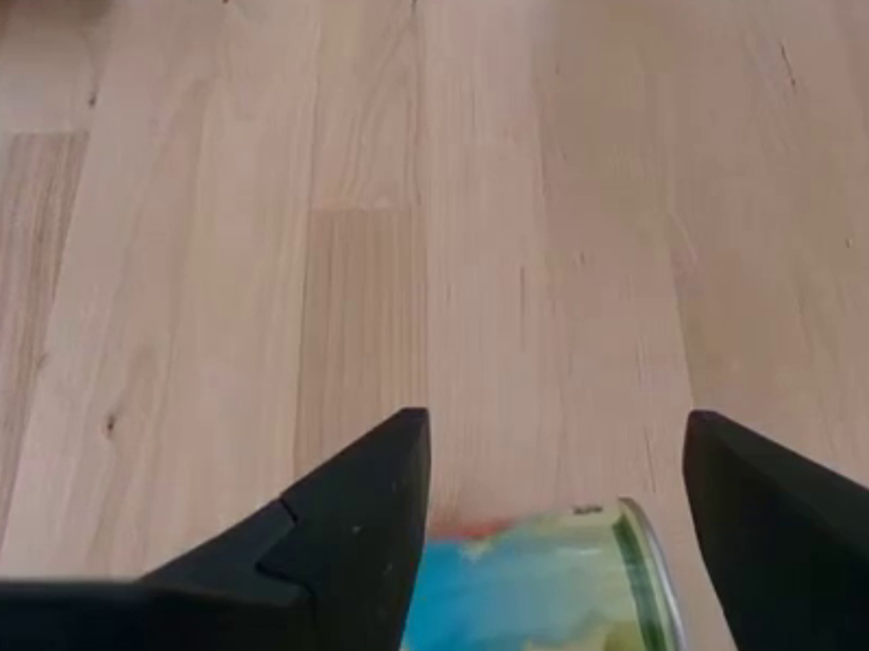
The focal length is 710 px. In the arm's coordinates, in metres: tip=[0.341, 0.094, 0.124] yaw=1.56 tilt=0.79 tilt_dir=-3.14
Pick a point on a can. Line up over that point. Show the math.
Can: pixel (541, 610)
Going straight down, the gripper lands at: (539, 528)
Offset right in the image ≈ 0.000 m
Offset up in the image ≈ -0.020 m
Image right, in the arm's axes = (cos(yaw), sin(yaw)) = (cos(1.56), sin(1.56)) = (0.011, 1.000)
Image up, in the arm's axes = (-sin(yaw), cos(yaw)) = (-1.000, 0.011)
Move = offset right × image right + offset up × image up = 0.000 × (0.011, 1.000) + (-0.020) × (-1.000, 0.011) = (0.020, 0.000) m
Target = tip + move = (0.341, 0.094) + (0.020, 0.000) = (0.361, 0.094) m
Length of the move = √(0.020² + 0.000²) = 0.02000 m
Lined up before the move (within 0.02 m)? 0.02000 ≥ 0.02, so no
